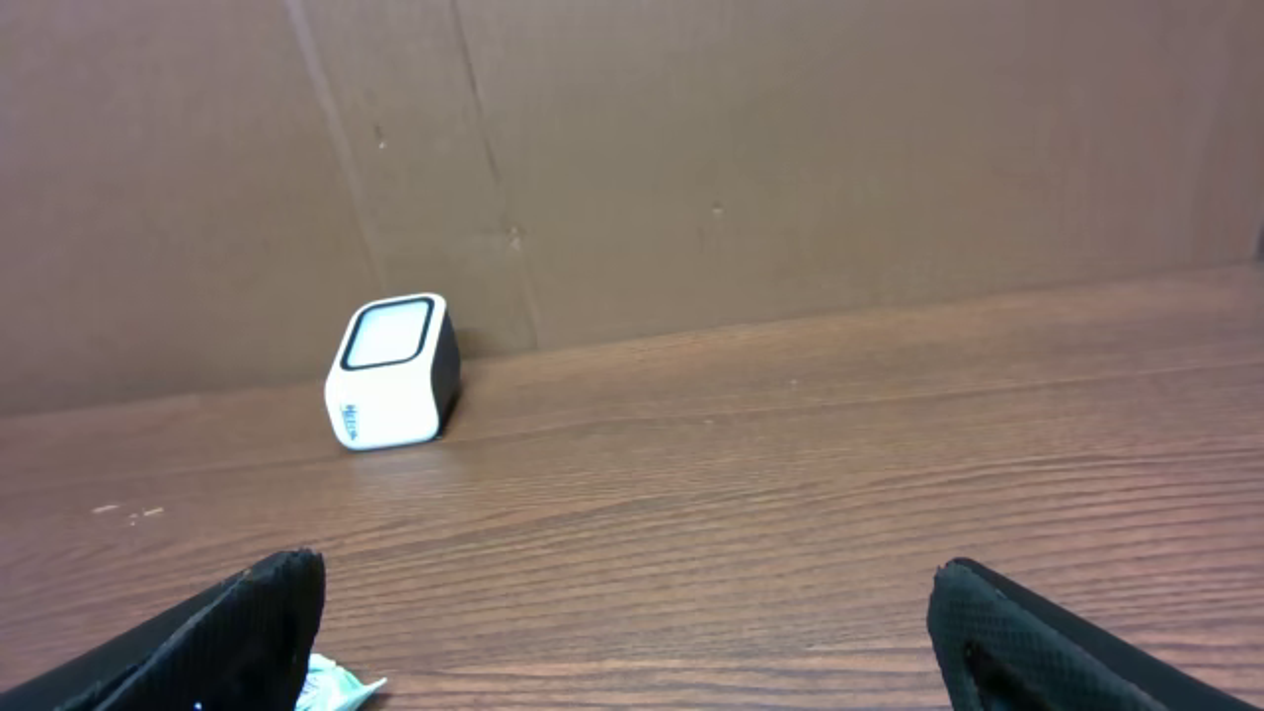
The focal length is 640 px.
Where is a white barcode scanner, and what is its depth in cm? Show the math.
Location: (392, 384)
Endpoints: (327, 381), (458, 363)
Span in the image = √((458 - 327)² + (381 - 363)²) = 132 px
Real span ≈ 10.9 cm
Depth = focal length · real span / span in the image = 640 · 10.9 / 132 = 52.8 cm
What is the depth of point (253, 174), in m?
0.61
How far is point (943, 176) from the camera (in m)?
0.56
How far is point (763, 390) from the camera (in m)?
0.51
